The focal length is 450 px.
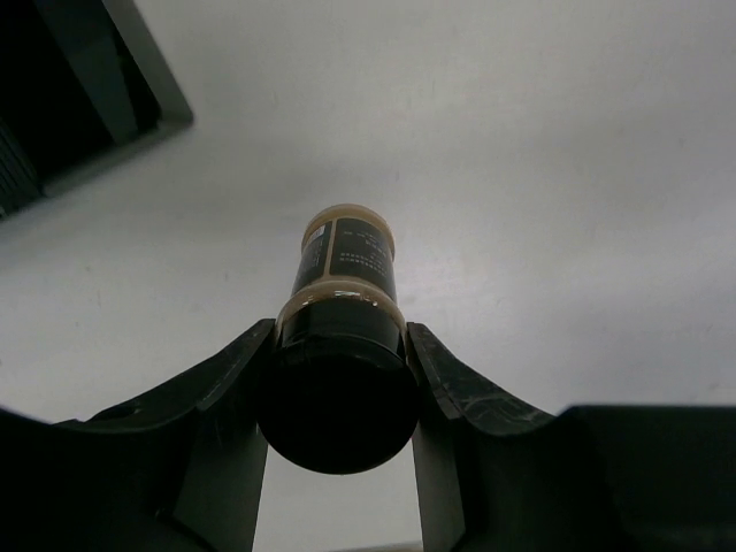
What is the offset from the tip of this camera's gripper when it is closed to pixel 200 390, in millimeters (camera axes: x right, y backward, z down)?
(-25, 62, 5)

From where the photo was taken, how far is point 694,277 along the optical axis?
0.316 metres

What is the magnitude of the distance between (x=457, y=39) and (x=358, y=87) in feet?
0.223

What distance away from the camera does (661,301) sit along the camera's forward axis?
320 mm

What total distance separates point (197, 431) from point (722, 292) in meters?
0.377

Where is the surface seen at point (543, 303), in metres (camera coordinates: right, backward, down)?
(0.131, -0.321, 0.016)

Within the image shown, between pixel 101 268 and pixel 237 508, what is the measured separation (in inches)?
10.73

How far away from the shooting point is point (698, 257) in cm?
31.3

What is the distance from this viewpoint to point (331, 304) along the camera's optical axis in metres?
0.121

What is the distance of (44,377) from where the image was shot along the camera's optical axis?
0.335 m

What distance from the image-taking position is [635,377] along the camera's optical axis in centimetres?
33.5

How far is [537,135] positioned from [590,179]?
0.048 m

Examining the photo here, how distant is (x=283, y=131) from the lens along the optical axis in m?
0.292

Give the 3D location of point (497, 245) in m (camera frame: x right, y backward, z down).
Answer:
(0.095, -0.311, -0.024)

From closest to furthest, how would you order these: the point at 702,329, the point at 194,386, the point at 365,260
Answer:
the point at 194,386, the point at 365,260, the point at 702,329

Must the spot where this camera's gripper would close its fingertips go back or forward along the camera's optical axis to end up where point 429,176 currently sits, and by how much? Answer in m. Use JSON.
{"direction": "forward", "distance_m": 0.150}

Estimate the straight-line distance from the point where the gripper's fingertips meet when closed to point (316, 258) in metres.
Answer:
0.026

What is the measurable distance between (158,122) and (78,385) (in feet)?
0.702

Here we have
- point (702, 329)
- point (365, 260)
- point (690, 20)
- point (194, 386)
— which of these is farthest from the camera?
point (702, 329)

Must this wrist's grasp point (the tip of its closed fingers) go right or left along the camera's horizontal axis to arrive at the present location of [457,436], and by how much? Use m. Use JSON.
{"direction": "right", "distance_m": 0.020}

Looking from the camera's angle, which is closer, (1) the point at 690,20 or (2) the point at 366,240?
(2) the point at 366,240

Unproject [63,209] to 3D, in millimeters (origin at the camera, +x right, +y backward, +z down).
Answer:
(-201, -304, -48)

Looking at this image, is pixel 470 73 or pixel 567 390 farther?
pixel 567 390

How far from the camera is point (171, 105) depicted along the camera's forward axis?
0.262 m

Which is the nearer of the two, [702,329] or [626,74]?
[626,74]

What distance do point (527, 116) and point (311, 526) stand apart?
35.0 cm

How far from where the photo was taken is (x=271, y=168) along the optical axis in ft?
0.978
